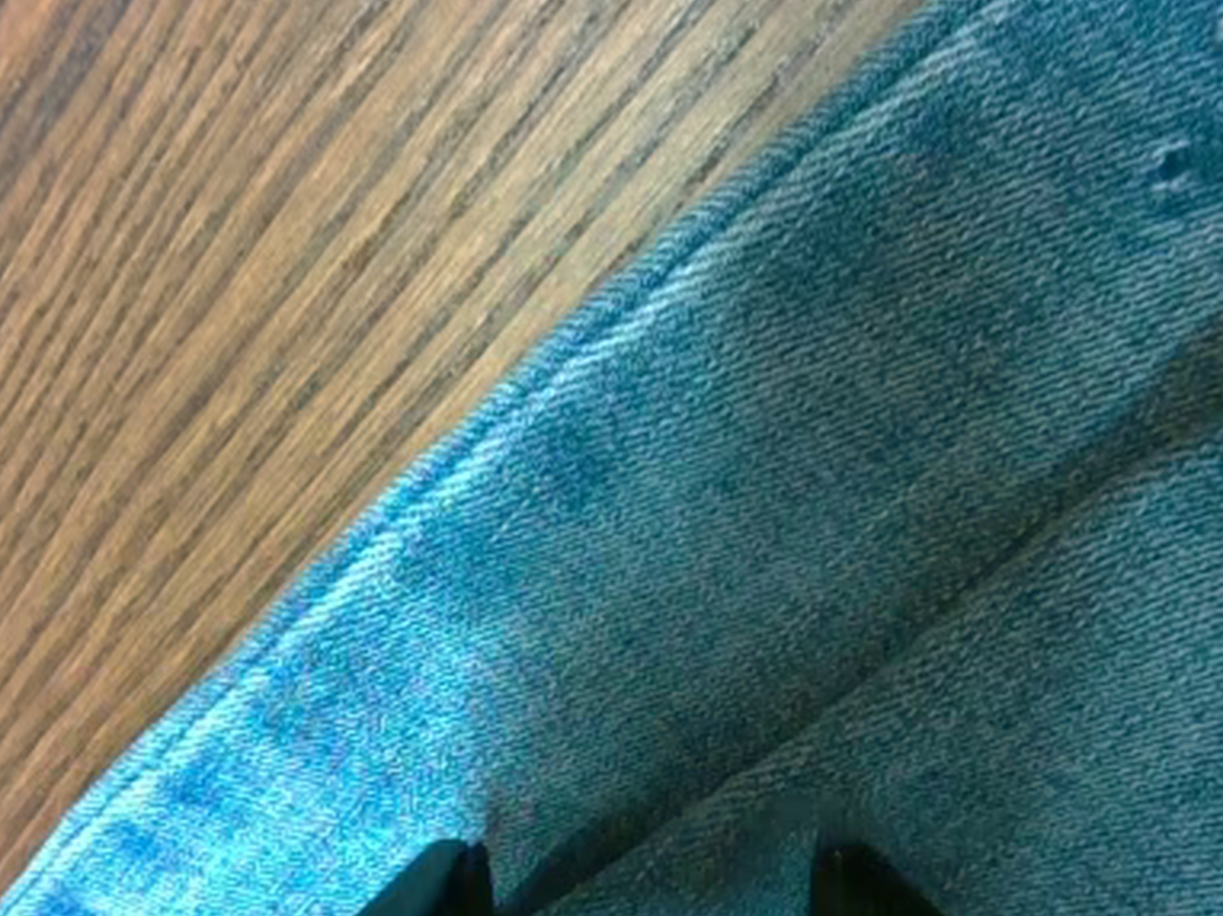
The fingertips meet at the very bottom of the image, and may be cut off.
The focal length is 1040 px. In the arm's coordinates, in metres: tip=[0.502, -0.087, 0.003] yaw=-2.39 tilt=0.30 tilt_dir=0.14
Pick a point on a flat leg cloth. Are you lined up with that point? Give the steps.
Flat leg cloth: pixel (1077, 590)
Going straight down, the gripper lands at: (667, 849)
Offset right in the picture ≈ 0.034 m
Offset up in the picture ≈ 0.031 m
Picture right, in the arm's axes = (cos(yaw), sin(yaw)) = (cos(-2.39), sin(-2.39)) = (-0.731, -0.683)
Picture up, in the arm's axes = (-sin(yaw), cos(yaw)) = (0.683, -0.731)
Move = offset right × picture right + offset up × picture up = 0.034 × (-0.731, -0.683) + 0.031 × (0.683, -0.731) = (-0.004, -0.046) m
Goal = tip + move = (0.502, -0.087) + (-0.004, -0.046) = (0.498, -0.133) m
Distance to move = √((-0.004)² + (-0.046)²) = 0.046 m
Lined up (within 0.02 m)? 0.046 ≥ 0.02, so no
